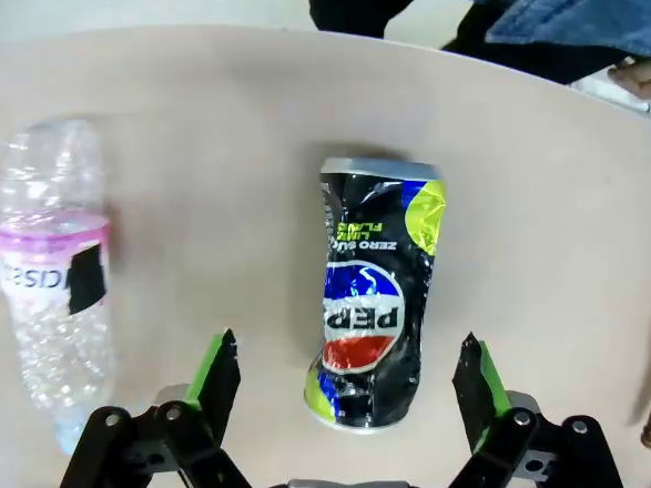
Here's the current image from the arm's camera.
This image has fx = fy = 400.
What's farther from the viewpoint: the surface at (299,68) or the surface at (489,273)?
Answer:
The surface at (489,273), by depth.
Please determine whether the Pepsi can at (375,294) is closer to the camera than the surface at (229,258). Answer yes or no.
Answer:
yes
What depth would a depth sensor at the camera report for the surface at (139,277)? Give it in inches.
Answer:
The surface at (139,277) sits about 7.5 inches away.
I need to know if the surface at (510,387) is closer than 14 inches to the camera. Answer yes or no.
Answer:
yes
Let me check the distance from the surface at (139,277) to the Pepsi can at (375,294). Give it in inches.
Answer:
That's roughly 4.7 inches.
Distance of the surface at (91,365) from the lens? Give it in inches.
Answer:
The depth is 6.8 inches.
Please tell me the depth of the surface at (8,91) as seen from the camera. Give it in inches.
Answer:
6.3 inches or so.
